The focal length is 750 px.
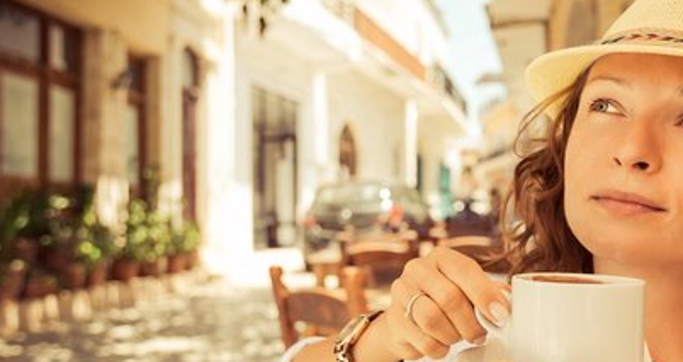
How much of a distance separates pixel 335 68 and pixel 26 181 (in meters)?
11.0

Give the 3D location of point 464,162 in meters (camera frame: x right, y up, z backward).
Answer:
(8.37, 1.27, -50.74)

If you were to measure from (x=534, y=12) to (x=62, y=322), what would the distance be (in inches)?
266

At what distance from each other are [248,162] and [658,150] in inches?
550

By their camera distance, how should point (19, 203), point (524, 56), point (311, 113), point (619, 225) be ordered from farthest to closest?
point (311, 113), point (524, 56), point (19, 203), point (619, 225)

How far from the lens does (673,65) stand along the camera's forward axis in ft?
3.65

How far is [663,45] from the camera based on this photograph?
3.55 ft

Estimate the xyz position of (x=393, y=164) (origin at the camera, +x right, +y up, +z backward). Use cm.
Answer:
(183, 60, -2636)

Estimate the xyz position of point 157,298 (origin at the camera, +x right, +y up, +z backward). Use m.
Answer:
(-2.22, -1.41, -9.35)

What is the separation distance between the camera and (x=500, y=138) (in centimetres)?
4443

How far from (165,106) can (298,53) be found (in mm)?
6388

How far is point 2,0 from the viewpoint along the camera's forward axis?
8327 millimetres

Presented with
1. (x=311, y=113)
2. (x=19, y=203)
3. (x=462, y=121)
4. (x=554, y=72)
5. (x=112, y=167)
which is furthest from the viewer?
(x=462, y=121)

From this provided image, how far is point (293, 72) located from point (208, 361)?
12541 mm

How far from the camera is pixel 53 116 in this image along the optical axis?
30.4 feet

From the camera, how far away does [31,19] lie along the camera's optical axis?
8898 millimetres

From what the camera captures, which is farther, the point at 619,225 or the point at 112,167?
the point at 112,167

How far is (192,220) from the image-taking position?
41.3 ft

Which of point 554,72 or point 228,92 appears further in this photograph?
point 228,92

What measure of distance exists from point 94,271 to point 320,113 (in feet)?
35.8

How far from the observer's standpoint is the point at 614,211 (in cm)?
105

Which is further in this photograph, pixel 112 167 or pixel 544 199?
pixel 112 167

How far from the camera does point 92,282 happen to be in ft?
27.4
